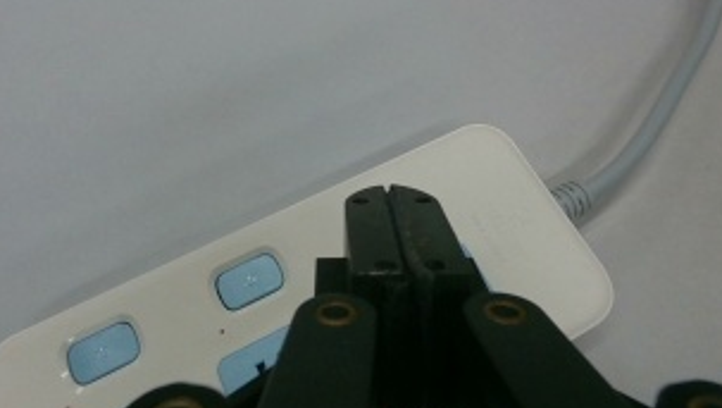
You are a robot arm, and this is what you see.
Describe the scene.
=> A white power strip with light-blue buttons and sockets lies at an angle on a plain, pale surface, with a grey cable leaving its right end. A black gripper with its jaws closed reaches in from the bottom and hides part of the strip.
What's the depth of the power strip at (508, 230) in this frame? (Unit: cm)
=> Approx. 15.8 centimeters
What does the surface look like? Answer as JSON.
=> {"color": "light grey or white", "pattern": "plain"}
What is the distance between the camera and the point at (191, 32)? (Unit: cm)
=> Approx. 21.0 centimeters
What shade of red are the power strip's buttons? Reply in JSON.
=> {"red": false, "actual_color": "light blue"}
